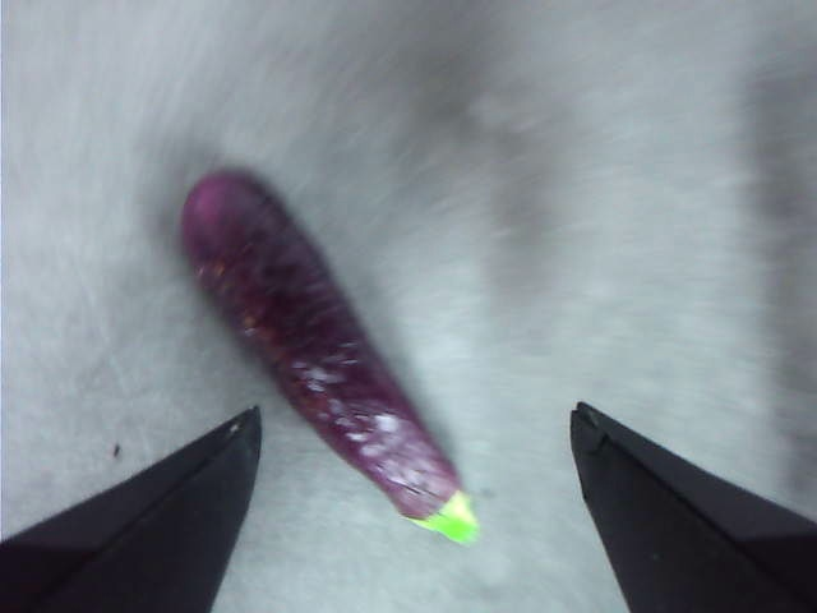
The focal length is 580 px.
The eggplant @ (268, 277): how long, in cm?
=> My estimate is 17.8 centimetres.
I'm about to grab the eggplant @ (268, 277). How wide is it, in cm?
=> Somewhere near 3.9 centimetres.
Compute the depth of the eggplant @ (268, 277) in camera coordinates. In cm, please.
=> Estimated at 21.1 centimetres.
